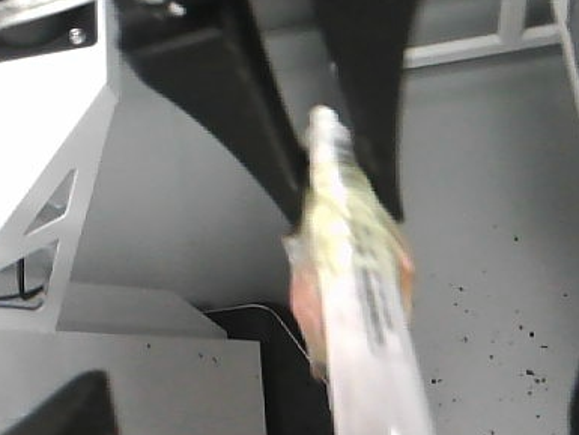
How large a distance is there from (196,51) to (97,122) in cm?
34.6

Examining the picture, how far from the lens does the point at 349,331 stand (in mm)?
115

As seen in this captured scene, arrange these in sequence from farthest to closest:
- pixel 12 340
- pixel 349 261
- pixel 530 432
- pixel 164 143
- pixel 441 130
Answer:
pixel 164 143, pixel 441 130, pixel 530 432, pixel 12 340, pixel 349 261

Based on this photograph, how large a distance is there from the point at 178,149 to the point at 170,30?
46.37 inches

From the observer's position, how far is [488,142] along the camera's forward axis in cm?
117.6

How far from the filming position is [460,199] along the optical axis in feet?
3.79

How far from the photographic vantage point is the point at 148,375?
689 mm

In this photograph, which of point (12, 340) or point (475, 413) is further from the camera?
point (475, 413)

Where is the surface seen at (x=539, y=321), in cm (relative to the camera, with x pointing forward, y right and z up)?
(106.0, 36.7, -15.3)

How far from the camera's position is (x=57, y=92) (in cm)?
45.7

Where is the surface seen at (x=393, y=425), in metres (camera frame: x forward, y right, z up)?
(0.100, 0.014, -0.028)

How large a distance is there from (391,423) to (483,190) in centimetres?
109.3

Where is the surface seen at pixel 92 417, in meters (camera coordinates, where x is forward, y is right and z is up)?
(0.098, -0.025, -0.026)

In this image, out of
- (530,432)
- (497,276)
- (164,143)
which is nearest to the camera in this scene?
(530,432)

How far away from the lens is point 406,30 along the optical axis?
0.466 ft

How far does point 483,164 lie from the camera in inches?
45.87

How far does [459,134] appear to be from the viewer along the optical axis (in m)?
1.19

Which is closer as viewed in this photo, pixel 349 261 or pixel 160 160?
pixel 349 261

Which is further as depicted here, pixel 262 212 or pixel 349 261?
pixel 262 212

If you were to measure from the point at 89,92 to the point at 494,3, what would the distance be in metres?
0.91

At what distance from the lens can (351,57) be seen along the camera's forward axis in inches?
5.74

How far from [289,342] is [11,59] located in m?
0.65
